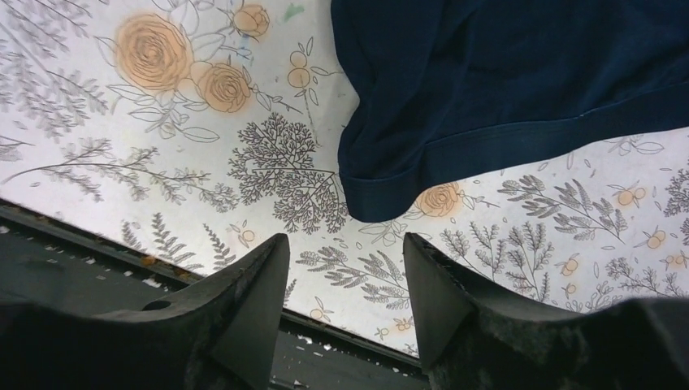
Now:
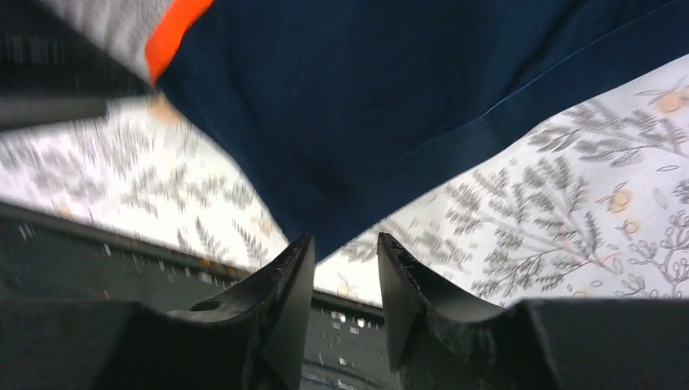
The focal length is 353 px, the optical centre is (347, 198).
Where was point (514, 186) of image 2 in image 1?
[500, 241]
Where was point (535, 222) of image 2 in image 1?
[506, 274]
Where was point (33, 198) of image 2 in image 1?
out of view
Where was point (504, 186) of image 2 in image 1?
[492, 239]
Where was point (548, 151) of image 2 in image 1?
[534, 216]
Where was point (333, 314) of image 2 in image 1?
[299, 335]
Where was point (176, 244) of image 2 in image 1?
[117, 235]
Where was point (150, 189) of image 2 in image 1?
[95, 166]
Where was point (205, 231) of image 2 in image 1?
[166, 229]
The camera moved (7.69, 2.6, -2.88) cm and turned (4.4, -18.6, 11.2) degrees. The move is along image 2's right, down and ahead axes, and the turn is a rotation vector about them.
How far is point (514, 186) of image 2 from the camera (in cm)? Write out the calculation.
In image 1: (500, 241)
Lens distortion: small
Without the rotation = (500, 241) rotated by (-4.4, 18.6, -11.2) degrees = (678, 231)
Shift in x = 678 - 514 = 164 px
Pixels from centre = 678 - 347 = 331 px
Depth = (focal length * move right - pixels from centre * move ahead) / shift = (353 * 7.69 - 331 * (-2.88)) / 164 = (2714.57 - (-953.28)) / 164 = 3667.85 / 164 = 22.4 cm
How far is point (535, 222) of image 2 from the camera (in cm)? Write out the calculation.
In image 1: (506, 274)
Lens distortion: small
Without the rotation = (506, 274) rotated by (-4.4, 18.6, -11.2) degrees = (699, 271)
Shift in x = 699 - 535 = 164 px
Pixels from centre = 699 - 347 = 352 px
Depth = (focal length * move right - pixels from centre * move ahead) / shift = (353 * 7.69 - 352 * (-2.88)) / 164 = (2714.57 - (-1013.76)) / 164 = 3728.33 / 164 = 22.7 cm
